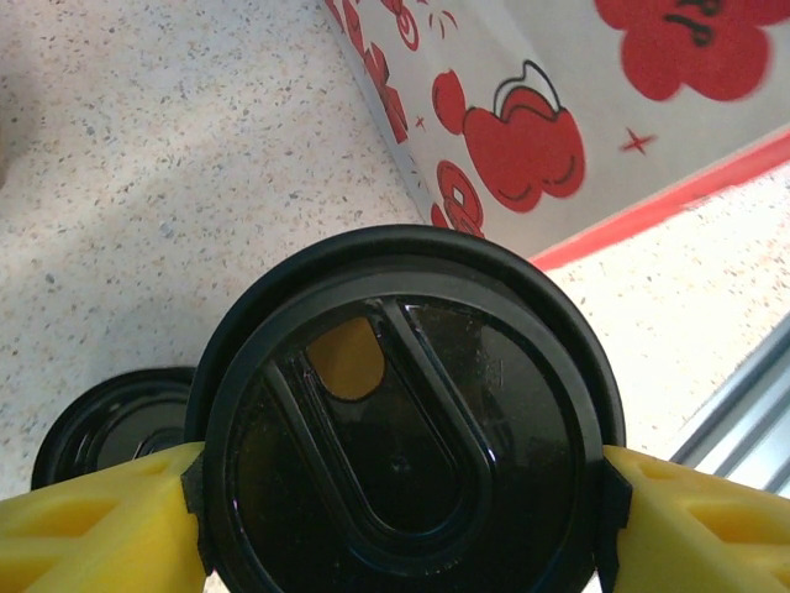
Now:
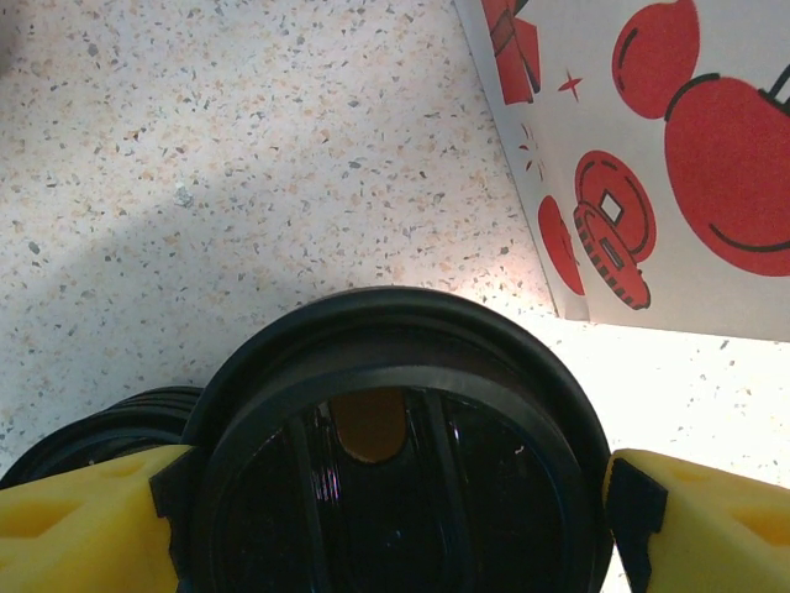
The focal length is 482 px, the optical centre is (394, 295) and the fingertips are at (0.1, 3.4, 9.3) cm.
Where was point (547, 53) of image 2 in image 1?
[405, 106]
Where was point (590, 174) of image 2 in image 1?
[443, 177]
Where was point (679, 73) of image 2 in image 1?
[460, 108]
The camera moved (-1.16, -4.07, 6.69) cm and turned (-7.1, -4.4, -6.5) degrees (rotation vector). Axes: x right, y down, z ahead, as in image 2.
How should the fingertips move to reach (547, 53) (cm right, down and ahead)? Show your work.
Match in image 1: (405, 106)
Lens distortion: small
With the camera's turn undone = (405, 106) rotated by (7.1, 4.4, 6.5) degrees = (470, 37)
Shift in x = 470 - 547 = -77 px
Pixels from centre = 470 - 394 = 76 px
Depth = (focal length * move right - pixels from centre * move ahead) / shift = (482 * (-1.16) - 76 * 6.69) / (-77) = (-559.12 - 508.44) / (-77) = -1067.56 / (-77) = 13.9 cm
Right of the camera = (x - centre x) * depth / focal length = (547 - 394) * 13.9 / 482 = 4.4 cm
Down from the camera = (y - centre y) * depth / focal length = (53 - 295) * 13.9 / 482 = -7.0 cm
Offset = (right, down, depth) - fingertips = (4.4, -7.0, 13.9) - (0.1, 3.4, 9.3) = (4.3, -10.4, 4.6) cm
Would closing now pinch that exact spot? no
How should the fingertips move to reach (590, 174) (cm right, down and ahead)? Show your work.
Match in image 1: (443, 177)
Lens distortion: small
With the camera's turn undone = (443, 177) rotated by (7.1, 4.4, 6.5) degrees = (501, 118)
Shift in x = 501 - 590 = -89 px
Pixels from centre = 501 - 394 = 107 px
Depth = (focal length * move right - pixels from centre * move ahead) / shift = (482 * (-1.16) - 107 * 6.69) / (-89) = (-559.12 - 715.83) / (-89) = -1274.95 / (-89) = 14.3 cm
Right of the camera = (x - centre x) * depth / focal length = (590 - 394) * 14.3 / 482 = 5.8 cm
Down from the camera = (y - centre y) * depth / focal length = (174 - 295) * 14.3 / 482 = -3.6 cm
Offset = (right, down, depth) - fingertips = (5.8, -3.6, 14.3) - (0.1, 3.4, 9.3) = (5.7, -7.0, 5.0) cm
Would closing now pinch that exact spot? no
